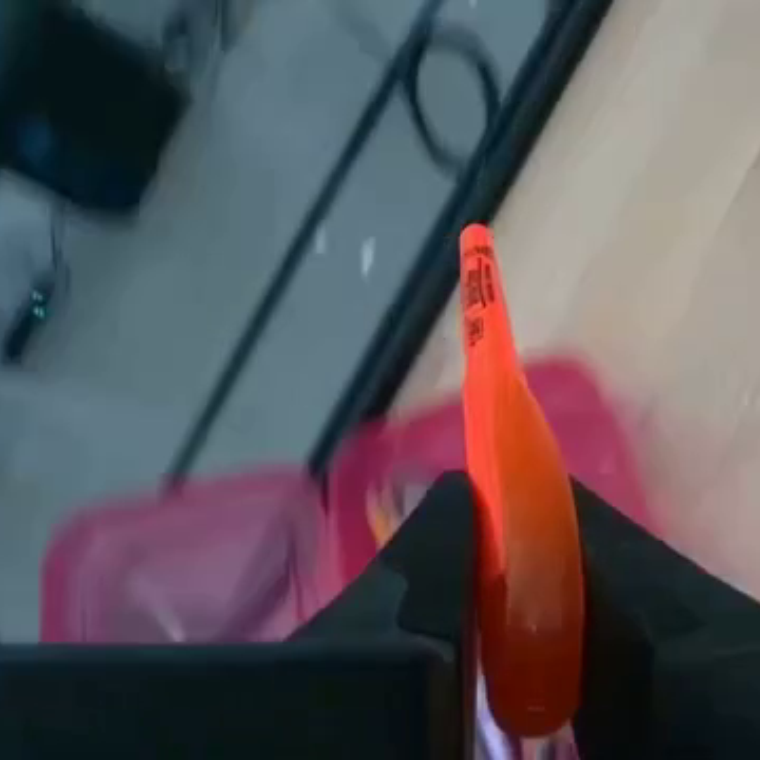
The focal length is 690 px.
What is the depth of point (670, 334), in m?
0.30
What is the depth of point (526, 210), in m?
0.36
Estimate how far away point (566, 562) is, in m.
0.08
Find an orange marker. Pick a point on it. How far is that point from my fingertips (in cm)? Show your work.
Where the fingertips would meet: pixel (511, 506), depth: about 11.0 cm
Orange marker: pixel (530, 611), depth: about 7.6 cm
Forward = object depth - fingertip depth = 7.6 - 11.0 = -3.4 cm
Right of the fingertips: about -0.1 cm
Down from the fingertips: about 0.6 cm
Total distance = sqrt(forward^2 + right^2 + down^2) = sqrt((-3.4)^2 + (-0.1)^2 + 0.6^2) = 3.5 cm
